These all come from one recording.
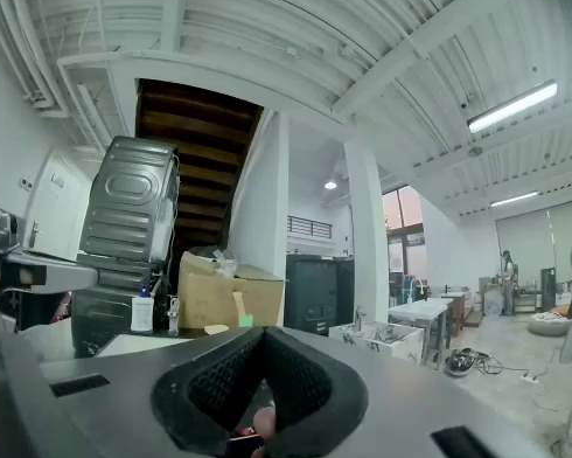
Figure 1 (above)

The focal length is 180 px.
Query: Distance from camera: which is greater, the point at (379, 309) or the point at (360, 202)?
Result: The point at (360, 202)
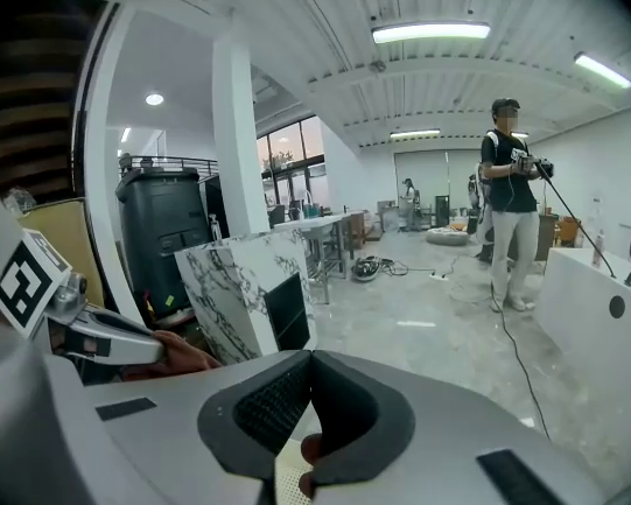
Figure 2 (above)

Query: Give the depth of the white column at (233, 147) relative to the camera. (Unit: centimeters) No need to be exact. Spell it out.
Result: One hundred six centimetres
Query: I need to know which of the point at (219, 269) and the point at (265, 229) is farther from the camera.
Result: The point at (265, 229)
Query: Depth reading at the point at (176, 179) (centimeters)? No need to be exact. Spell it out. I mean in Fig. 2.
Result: Ninety-five centimetres
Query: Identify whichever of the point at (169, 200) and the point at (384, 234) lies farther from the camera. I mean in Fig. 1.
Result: The point at (384, 234)
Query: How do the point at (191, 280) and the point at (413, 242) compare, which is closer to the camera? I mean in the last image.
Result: The point at (191, 280)
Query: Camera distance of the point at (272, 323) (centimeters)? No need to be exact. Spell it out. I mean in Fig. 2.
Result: Sixty-seven centimetres
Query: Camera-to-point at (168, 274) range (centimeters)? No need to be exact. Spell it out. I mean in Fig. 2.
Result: Eighty-nine centimetres
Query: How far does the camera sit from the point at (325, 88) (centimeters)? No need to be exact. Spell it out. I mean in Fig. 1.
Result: One hundred fifty-eight centimetres
